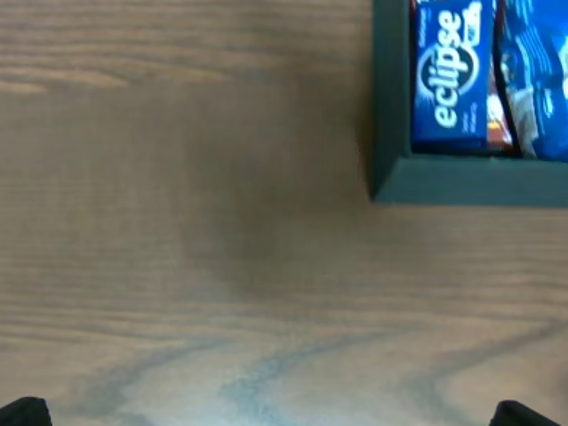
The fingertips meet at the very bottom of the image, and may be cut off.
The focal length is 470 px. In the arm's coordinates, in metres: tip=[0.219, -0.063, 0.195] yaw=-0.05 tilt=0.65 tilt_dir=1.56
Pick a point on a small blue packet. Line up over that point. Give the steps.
Small blue packet: pixel (549, 38)
Spot straight below the gripper: (273, 373)
Offset right in the image ≈ 0.152 m
Offset up in the image ≈ 0.184 m
Image right, in the arm's axes = (cos(yaw), sin(yaw)) = (cos(-0.05), sin(-0.05)) = (0.999, -0.050)
Image up, in the arm's axes = (-sin(yaw), cos(yaw)) = (0.050, 0.999)
Move = offset right · image right + offset up · image up = 0.152 · (0.999, -0.050) + 0.184 · (0.050, 0.999) = (0.161, 0.176) m
Goal = tip + move = (0.219, -0.063) + (0.161, 0.176) = (0.380, 0.113) m
Distance to move = √(0.161² + 0.176²) = 0.239 m
Lined up already (within 0.02 m)? 0.239 ≥ 0.02, so no
